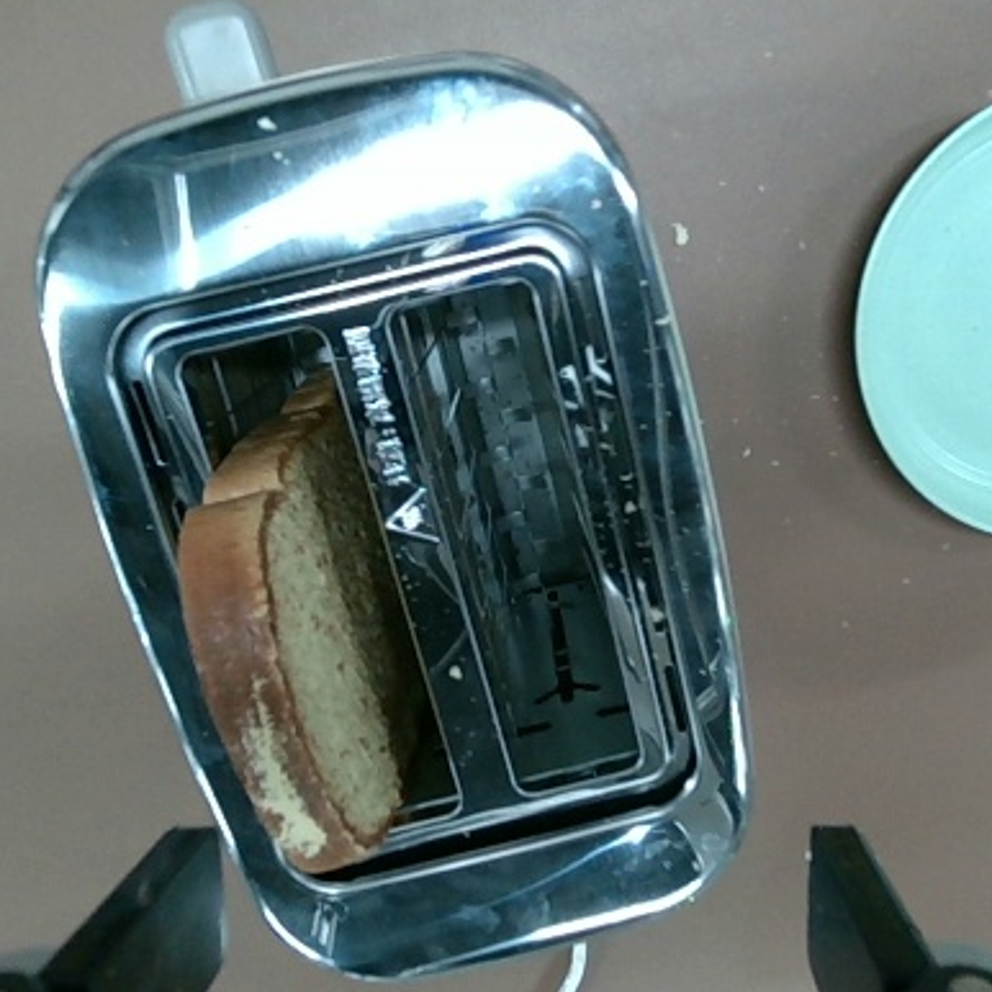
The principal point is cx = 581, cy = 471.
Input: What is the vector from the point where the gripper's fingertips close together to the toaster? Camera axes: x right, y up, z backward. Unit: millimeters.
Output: -29, 119, -70
